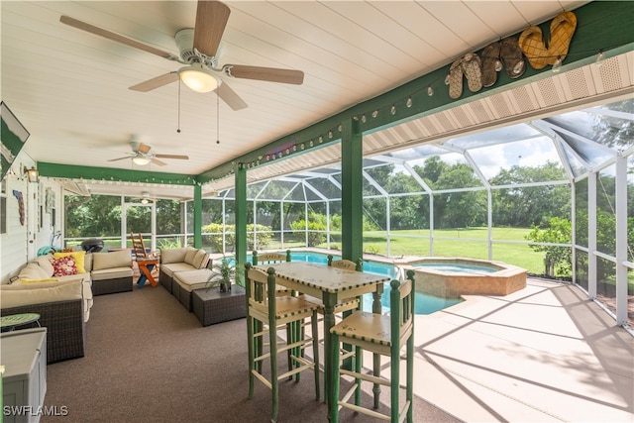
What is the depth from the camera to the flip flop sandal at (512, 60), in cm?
198.8
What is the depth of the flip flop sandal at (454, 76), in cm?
229.3
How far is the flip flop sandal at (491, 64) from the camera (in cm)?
209.2
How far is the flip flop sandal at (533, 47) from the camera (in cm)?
187.1
